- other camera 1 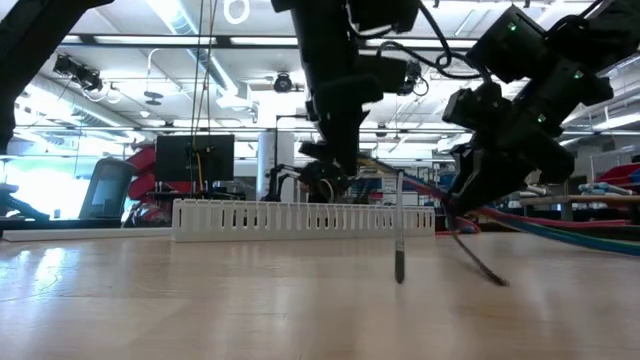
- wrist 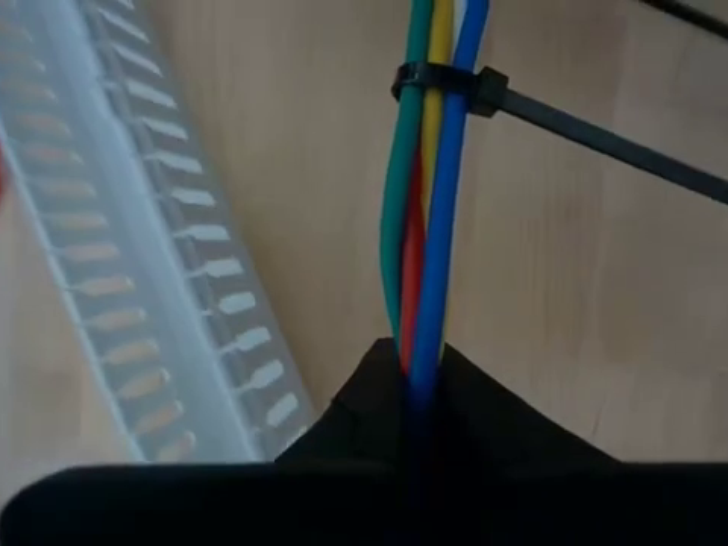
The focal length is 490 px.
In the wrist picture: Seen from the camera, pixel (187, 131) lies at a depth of 20.1 cm.
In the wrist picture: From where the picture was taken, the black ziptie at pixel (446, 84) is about 9.0 cm away.
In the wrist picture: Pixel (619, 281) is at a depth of 16.6 cm.
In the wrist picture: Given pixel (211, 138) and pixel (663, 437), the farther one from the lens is pixel (211, 138).
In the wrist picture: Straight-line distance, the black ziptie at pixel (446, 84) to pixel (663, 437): 14.7 cm.
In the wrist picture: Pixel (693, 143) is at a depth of 15.7 cm.
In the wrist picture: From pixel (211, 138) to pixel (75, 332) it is 11.5 cm.
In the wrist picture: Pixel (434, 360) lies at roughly 8.9 cm from the camera.
